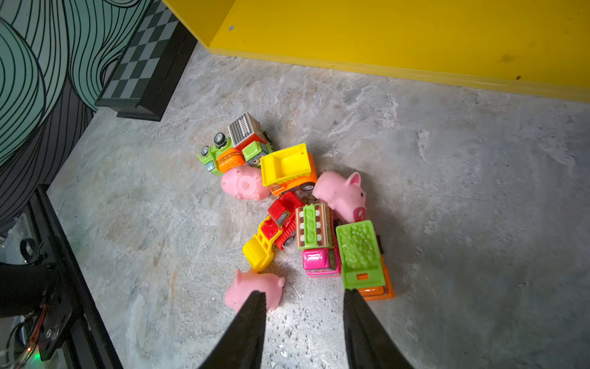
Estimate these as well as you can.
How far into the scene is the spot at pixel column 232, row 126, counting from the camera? 8.0 inches
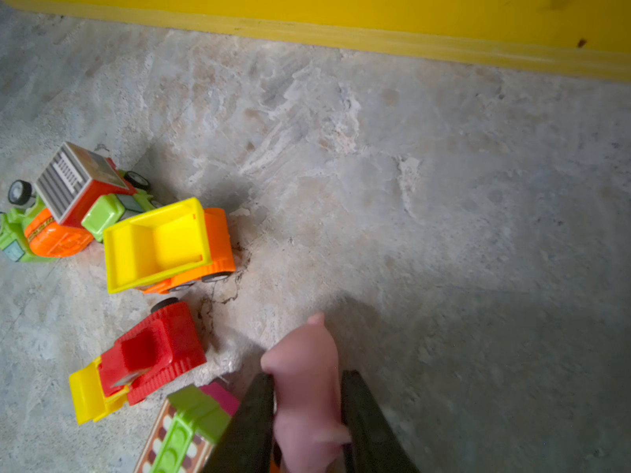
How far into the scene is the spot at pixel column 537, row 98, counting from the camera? 4.0 inches
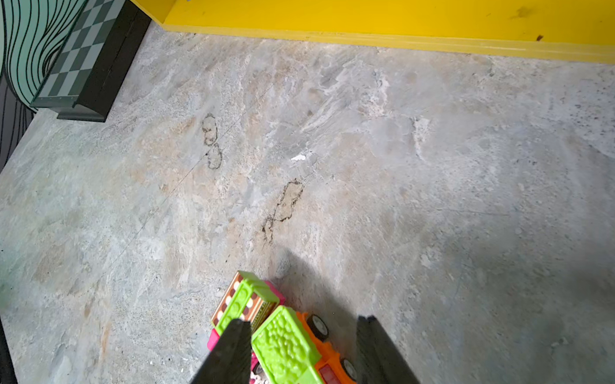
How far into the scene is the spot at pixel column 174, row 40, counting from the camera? 12.9 inches
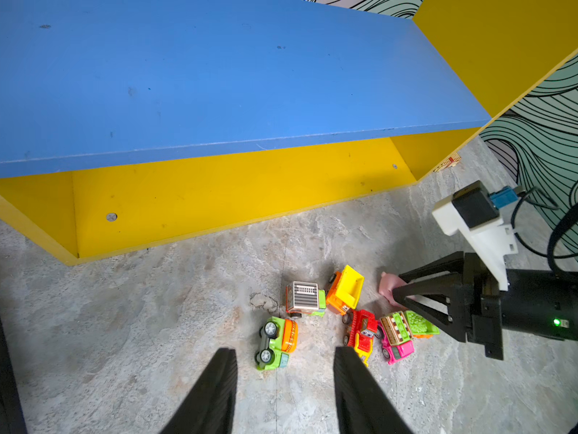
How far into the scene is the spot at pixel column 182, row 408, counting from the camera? 2.5 inches
